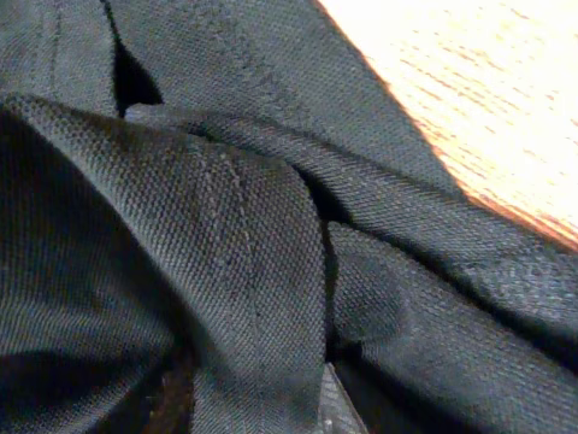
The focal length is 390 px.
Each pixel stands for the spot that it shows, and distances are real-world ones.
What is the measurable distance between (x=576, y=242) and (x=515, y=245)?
1.2cm

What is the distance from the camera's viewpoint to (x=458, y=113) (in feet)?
0.236

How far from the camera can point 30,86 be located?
89 millimetres

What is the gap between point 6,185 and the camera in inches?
2.46

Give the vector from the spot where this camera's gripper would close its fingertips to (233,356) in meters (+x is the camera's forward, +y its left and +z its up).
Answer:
(-0.015, 0.004, 0.006)

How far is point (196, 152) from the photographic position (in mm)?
71

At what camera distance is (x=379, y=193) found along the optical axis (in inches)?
3.01

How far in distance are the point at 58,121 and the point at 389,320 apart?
2.82 inches

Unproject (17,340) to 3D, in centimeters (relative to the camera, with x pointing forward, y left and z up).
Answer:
(7.3, 5.4, -2.4)

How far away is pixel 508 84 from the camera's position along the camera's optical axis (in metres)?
0.067

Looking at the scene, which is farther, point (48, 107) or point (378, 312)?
point (378, 312)

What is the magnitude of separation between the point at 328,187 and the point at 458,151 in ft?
0.082

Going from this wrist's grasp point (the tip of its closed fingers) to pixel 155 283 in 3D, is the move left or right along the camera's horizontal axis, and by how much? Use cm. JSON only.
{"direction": "left", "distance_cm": 2.0}

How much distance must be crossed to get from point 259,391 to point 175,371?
21 mm

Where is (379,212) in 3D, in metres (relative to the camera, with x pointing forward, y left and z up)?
(0.078, -0.018, 0.001)

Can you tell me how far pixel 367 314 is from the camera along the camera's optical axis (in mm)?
82

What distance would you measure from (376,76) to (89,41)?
67 millimetres

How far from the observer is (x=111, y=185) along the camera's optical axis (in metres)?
0.064

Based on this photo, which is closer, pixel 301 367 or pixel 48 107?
pixel 48 107

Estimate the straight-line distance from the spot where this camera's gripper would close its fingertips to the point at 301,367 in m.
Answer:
0.015

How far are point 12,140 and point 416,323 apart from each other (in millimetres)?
79

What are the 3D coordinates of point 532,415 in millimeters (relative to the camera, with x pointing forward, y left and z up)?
(72, -43, -35)

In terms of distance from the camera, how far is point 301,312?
0.258 ft
